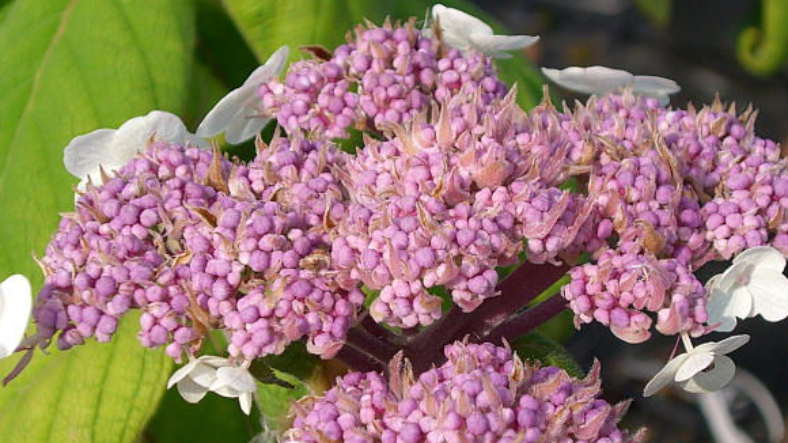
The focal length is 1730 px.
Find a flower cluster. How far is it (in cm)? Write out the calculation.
Pixel: (468, 438)
Edge pixels: (288, 435), (636, 438)
Apparent size = √((636 - 288)² + (438 - 435)²) = 348 px
Actual size ≈ 6.4 cm
Depth = focal length × actual size / apparent size = 1730 × 6.4 / 348 = 31.8 cm
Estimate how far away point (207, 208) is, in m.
0.328
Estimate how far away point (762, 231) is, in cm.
34.0
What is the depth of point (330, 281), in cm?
32.4
